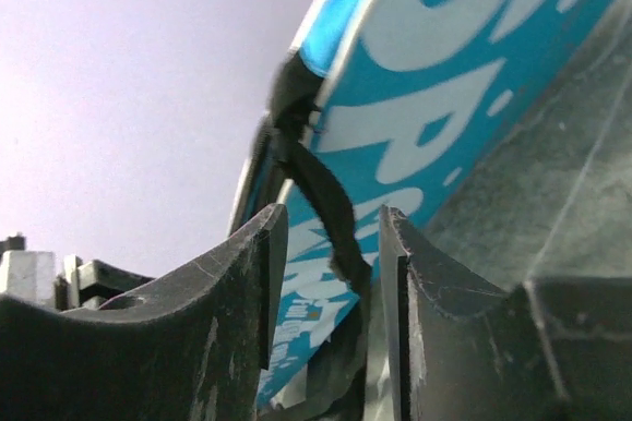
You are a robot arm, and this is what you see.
Q1. In which direction and by how much should the end effector translate sideways to align with the black strap at <322, 197>?
A1. 0.6 centimeters to the left.

Q2. Forward gap along the approach axis between gripper tips and the black strap at <322, 197>?
A2. ~2.4 centimeters.

